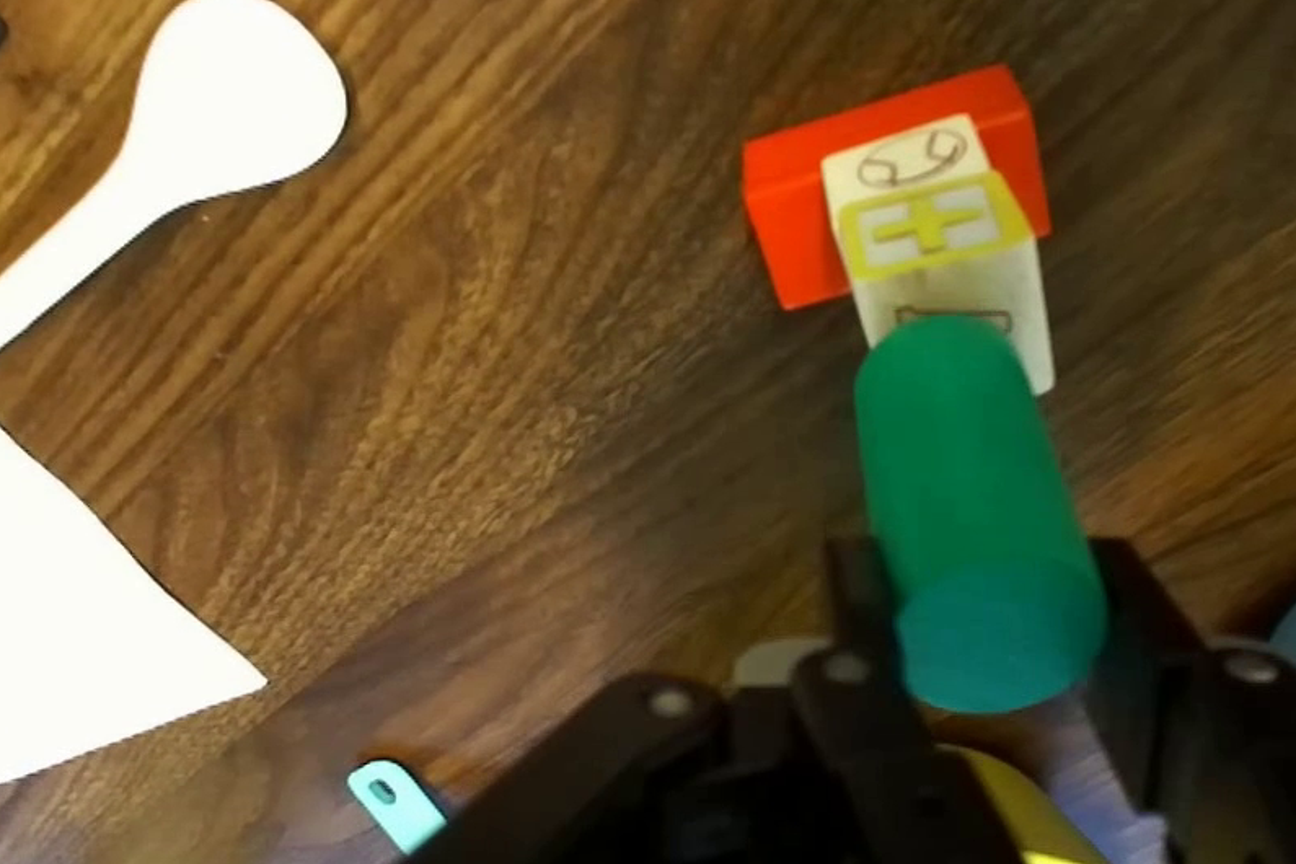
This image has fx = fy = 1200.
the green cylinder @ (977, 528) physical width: 27 millimetres.
